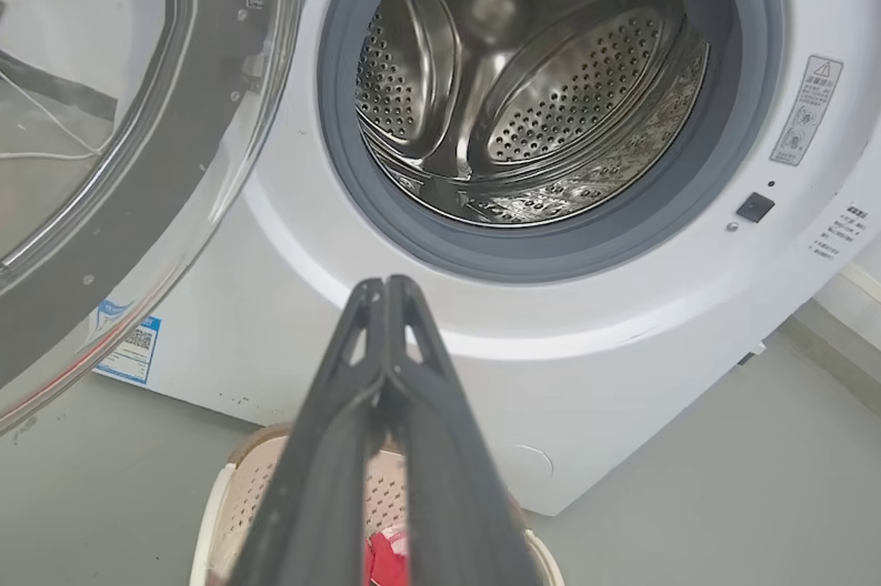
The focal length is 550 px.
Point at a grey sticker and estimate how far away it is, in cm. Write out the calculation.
Position in the image: (823, 69)
Edges: (787, 163), (828, 58)
Size in pixels = sqrt((828 - 787)^2 + (163 - 58)^2) = 113 px
Real size: about 8.1 cm
Distance from the camera = focal length * real size / size in pixels = 550 * 8.1 / 113 = 39.4 cm
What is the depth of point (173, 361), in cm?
57.9
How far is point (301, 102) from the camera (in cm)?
42.8
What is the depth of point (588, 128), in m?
0.808
